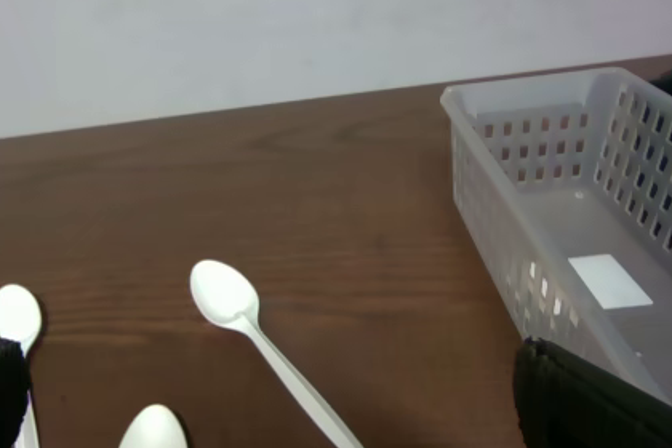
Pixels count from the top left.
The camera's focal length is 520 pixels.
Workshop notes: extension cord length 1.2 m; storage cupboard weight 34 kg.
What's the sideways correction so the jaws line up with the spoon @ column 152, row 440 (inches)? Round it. Roughly 2 inches left.
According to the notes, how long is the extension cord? The extension cord is 1.2 m long.
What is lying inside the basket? A white rectangular piece
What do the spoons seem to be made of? White plastic
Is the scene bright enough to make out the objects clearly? Yes, it's adequately lit
